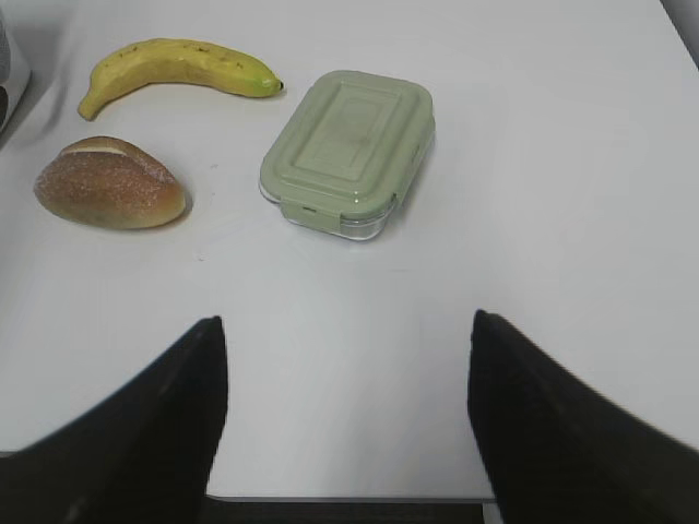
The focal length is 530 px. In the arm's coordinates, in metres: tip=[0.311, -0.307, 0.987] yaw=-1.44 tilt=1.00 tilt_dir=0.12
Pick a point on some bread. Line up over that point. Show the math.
Bread: pixel (107, 183)
Spot straight below the gripper: (338, 500)
Error right in the image ~ -0.166 m
Error up in the image ~ 0.207 m
Image right, in the arm's axes = (cos(yaw), sin(yaw)) = (cos(-1.44), sin(-1.44)) = (0.130, -0.991)
Image up, in the arm's axes = (-sin(yaw), cos(yaw)) = (0.991, 0.130)
Move = error right * image right + error up * image up = -0.166 * (0.130, -0.991) + 0.207 * (0.991, 0.130) = (0.184, 0.191) m
Goal = tip + move = (0.311, -0.307) + (0.184, 0.191) = (0.495, -0.116) m
Distance to move = sqrt(0.184**2 + 0.191**2) = 0.265 m
Lined up before moving (within 0.02 m)? 0.265 >= 0.02, so no
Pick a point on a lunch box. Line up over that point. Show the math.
Lunch box: pixel (350, 151)
Spot straight below the gripper: (338, 500)
Error right in the image ~ 0.010 m
Error up in the image ~ 0.221 m
Image right, in the arm's axes = (cos(yaw), sin(yaw)) = (cos(-1.44), sin(-1.44)) = (0.130, -0.991)
Image up, in the arm's axes = (-sin(yaw), cos(yaw)) = (0.991, 0.130)
Move = error right * image right + error up * image up = 0.010 * (0.130, -0.991) + 0.221 * (0.991, 0.130) = (0.220, 0.019) m
Goal = tip + move = (0.311, -0.307) + (0.220, 0.019) = (0.531, -0.288) m
Distance to move = sqrt(0.220**2 + 0.019**2) = 0.221 m
Lined up before moving (within 0.02 m)? 0.221 >= 0.02, so no
